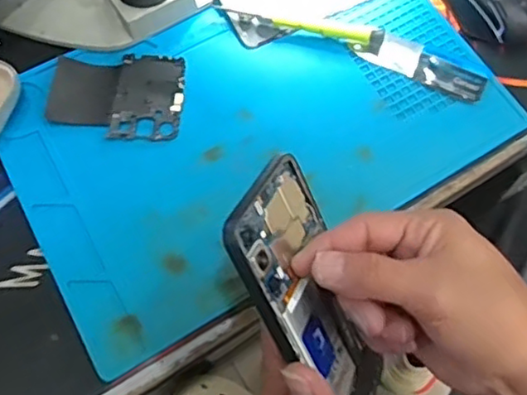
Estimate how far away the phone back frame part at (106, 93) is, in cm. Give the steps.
Opposite edges: (48, 95), (184, 100)
Actual span ≈ 10.0 cm
Span in pixels = sqrt((184 - 48)^2 + (100 - 95)^2) = 136 px
Focal length ≈ 620 px
Distance = focal length * actual span / span in pixels = 620 * 10.0 / 136 = 45.6 cm
